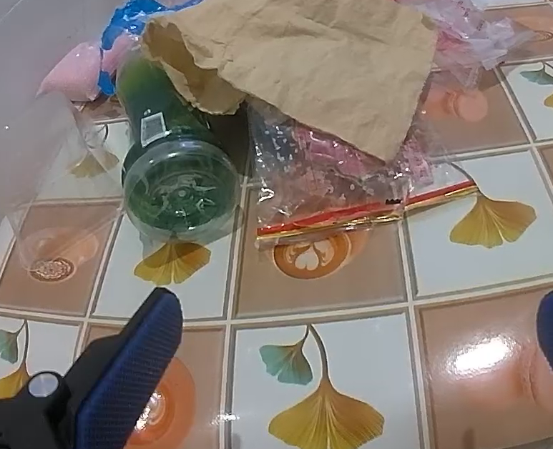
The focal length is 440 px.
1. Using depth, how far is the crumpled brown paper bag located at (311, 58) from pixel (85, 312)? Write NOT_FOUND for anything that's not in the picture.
21.7 cm
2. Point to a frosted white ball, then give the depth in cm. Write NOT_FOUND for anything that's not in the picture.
NOT_FOUND
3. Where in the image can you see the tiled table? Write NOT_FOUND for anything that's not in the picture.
(490, 279)
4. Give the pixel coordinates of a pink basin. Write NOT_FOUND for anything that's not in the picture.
NOT_FOUND
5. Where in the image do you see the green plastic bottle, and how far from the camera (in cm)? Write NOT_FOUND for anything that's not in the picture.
(172, 158), 23.2 cm
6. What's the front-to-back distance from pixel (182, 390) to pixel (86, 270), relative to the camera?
About 6.3 cm.
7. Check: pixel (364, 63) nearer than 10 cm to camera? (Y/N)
N
